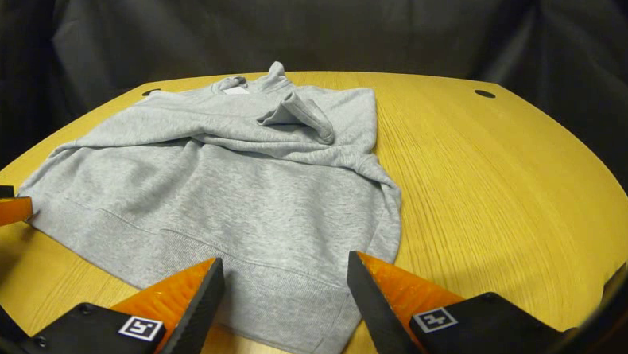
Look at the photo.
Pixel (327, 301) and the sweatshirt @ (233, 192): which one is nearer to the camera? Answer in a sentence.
Depth-wise, of pixel (327, 301) and the sweatshirt @ (233, 192), the nearer is pixel (327, 301).

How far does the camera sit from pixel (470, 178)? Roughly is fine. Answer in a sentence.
In camera coordinates, pixel (470, 178) has a depth of 0.24 m.

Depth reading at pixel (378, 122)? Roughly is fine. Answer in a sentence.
From the viewpoint of this photo, pixel (378, 122) is 0.35 m away.

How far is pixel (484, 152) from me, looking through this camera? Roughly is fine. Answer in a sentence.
Measured from the camera, pixel (484, 152) is 0.28 m away.

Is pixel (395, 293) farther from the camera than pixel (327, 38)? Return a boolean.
false

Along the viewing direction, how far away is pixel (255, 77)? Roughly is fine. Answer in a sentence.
Pixel (255, 77) has a depth from the camera of 0.61 m.

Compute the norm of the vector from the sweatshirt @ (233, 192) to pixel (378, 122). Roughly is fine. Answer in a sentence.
distance from the sweatshirt @ (233, 192) to pixel (378, 122) is roughly 0.24 m

